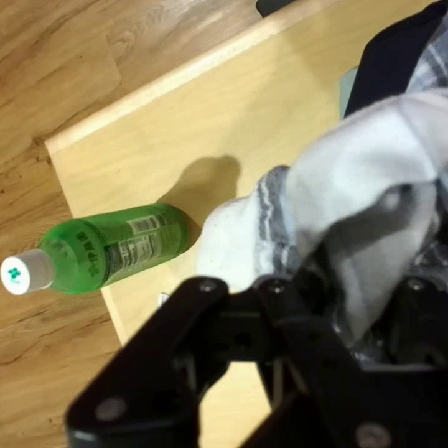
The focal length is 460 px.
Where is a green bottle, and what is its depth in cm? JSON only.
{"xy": [98, 247], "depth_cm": 38.6}
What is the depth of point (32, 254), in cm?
35.0
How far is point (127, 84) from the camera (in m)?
1.031
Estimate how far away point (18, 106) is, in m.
1.156
